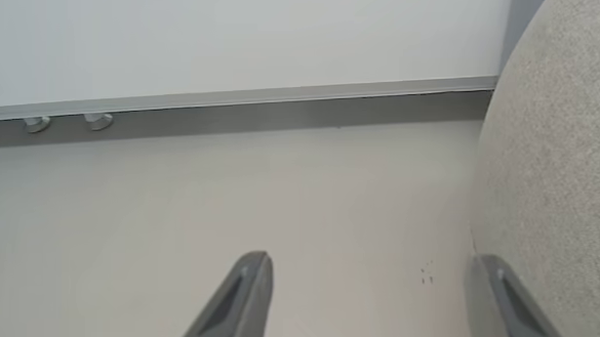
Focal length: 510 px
- Tell which is farther away: the spot at (127, 332) or the spot at (8, 153).
- Ranking the spot at (127, 332) and the spot at (8, 153) by depth, the farther comes out as the spot at (8, 153).
- Tell which is farther away: the spot at (163, 259) or the spot at (582, 279).
- Ranking the spot at (163, 259) and the spot at (582, 279) by depth, the farther comes out as the spot at (163, 259).
- Tell which is farther away: the spot at (556, 263) or the spot at (391, 44).
- Ranking the spot at (556, 263) and the spot at (391, 44) by depth, the farther comes out as the spot at (391, 44).
- Estimate the distance from the camera to the spot at (593, 85).
- The camera is separated from the spot at (593, 85) by 24.0 cm.
- I'm wondering how far the spot at (391, 44) is from the spot at (593, 85).
- The estimated distance from the spot at (391, 44) to the spot at (593, 85) is 41.8 cm.
- The spot at (163, 259) and the spot at (582, 279): distance?
- The direct distance between the spot at (163, 259) and the spot at (582, 279) works out to 49.7 cm.
- Can you estimate how far the spot at (8, 153) is from the spot at (556, 263)?
- Measured point to point, the spot at (556, 263) and the spot at (8, 153) are 80.2 cm apart.
